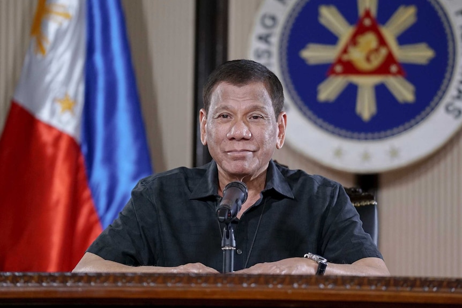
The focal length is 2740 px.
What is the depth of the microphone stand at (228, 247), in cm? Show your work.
Edges: (227, 223), (230, 272)
Real span parallel to the image plane ≈ 9.2 cm
Span in the image = sqrt((230 - 227)^2 + (272 - 223)^2) = 49 px
Distance = focal length * real span / span in the image = 2740 * 9.2 / 49 = 514.4 cm
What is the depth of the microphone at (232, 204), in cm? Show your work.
Edges: (239, 181), (224, 223)
Real span parallel to the image plane ≈ 8.4 cm
Span in the image = sqrt((239 - 224)^2 + (223 - 181)^2) = 45 px
Distance = focal length * real span / span in the image = 2740 * 8.4 / 45 = 511.5 cm
